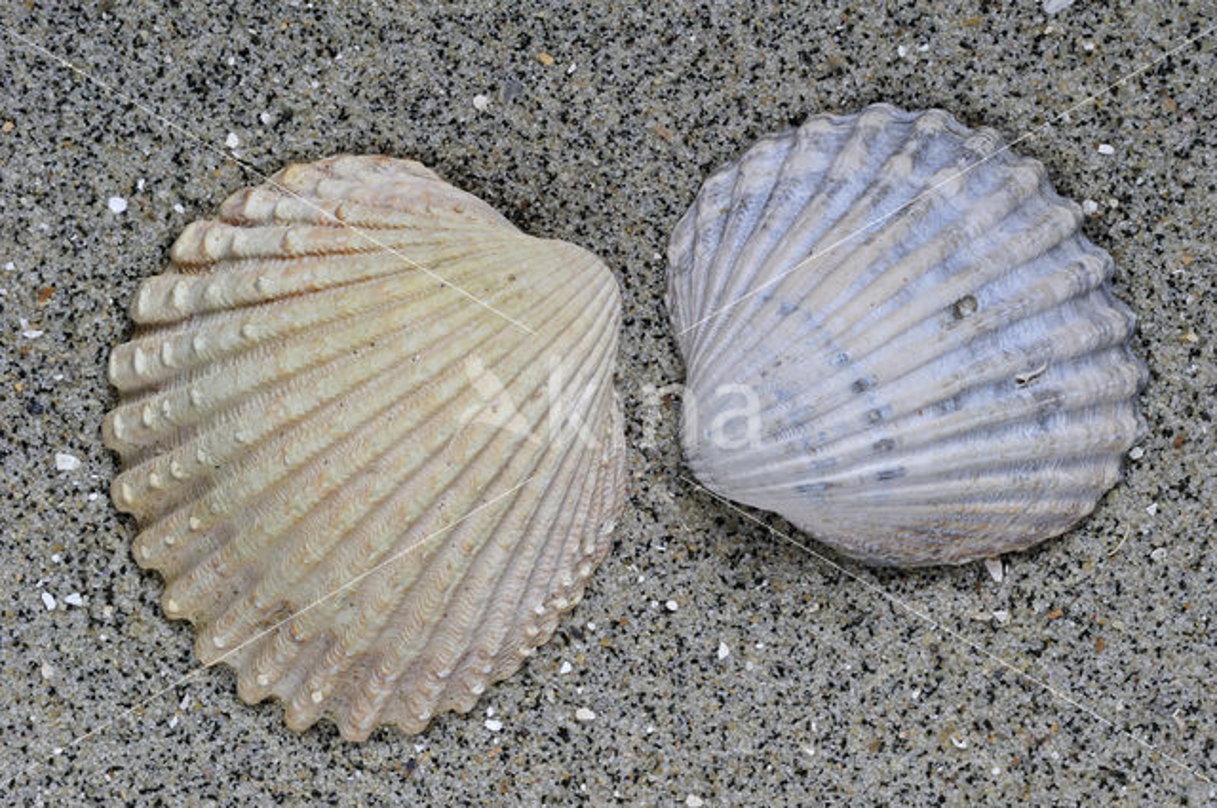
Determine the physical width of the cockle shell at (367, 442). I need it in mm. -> 56
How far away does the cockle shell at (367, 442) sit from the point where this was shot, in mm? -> 201
